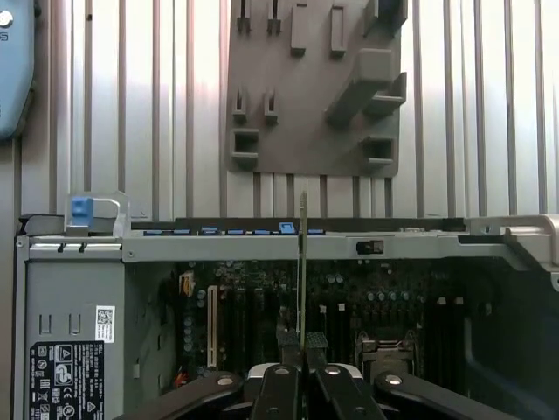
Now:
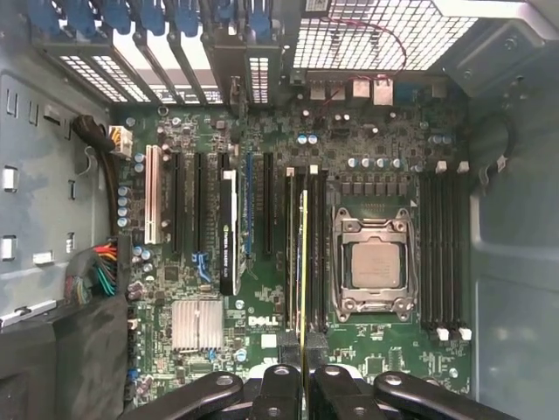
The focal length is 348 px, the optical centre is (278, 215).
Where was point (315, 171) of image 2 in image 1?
[343, 309]
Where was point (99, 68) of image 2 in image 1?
hidden
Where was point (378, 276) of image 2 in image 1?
hidden
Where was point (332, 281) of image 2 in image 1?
hidden
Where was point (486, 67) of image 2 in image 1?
hidden
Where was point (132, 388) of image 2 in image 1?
out of view
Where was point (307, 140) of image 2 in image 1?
[335, 280]
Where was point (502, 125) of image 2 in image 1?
[489, 279]
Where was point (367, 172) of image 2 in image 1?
[382, 302]
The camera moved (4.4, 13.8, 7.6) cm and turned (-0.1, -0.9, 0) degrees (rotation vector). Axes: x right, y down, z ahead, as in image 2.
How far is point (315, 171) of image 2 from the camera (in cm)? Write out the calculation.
In image 1: (343, 309)
Lens distortion: small
With the camera's turn undone = (343, 309) rotated by (0.1, 0.9, 0) degrees = (349, 309)
Shift in y = 309 − 171 = 138 px
Pixels from centre = 309 − 215 = 94 px
Depth = (focal length × move down − pixels from centre × move ahead) ÷ shift = (348 × 13.8 − 94 × 7.6) ÷ 138 = (4802.4 − 714.4) ÷ 138 = 4088 ÷ 138 = 29.6 cm
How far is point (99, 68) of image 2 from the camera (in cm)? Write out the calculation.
In image 1: hidden, so can't triangulate
Depth by eye ≈ 23.6 cm
